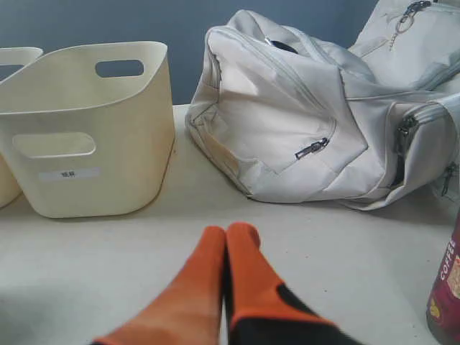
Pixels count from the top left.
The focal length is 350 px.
Input: If the end effector travels 2 inches straight along where it's pointed, does it stop short of the can at <445, 288>? (Y/N)
Output: Y
Input: Please tell me if, in the camera image, the end effector must shift up or down to be aimed at the can at <445, 288>. Tell me briefly.
Output: Down in the wrist-cam view.
Input: Relative to the hand, does the can at <445, 288> fall on the left or right? Answer in a sentence.
Output: The answer is right.
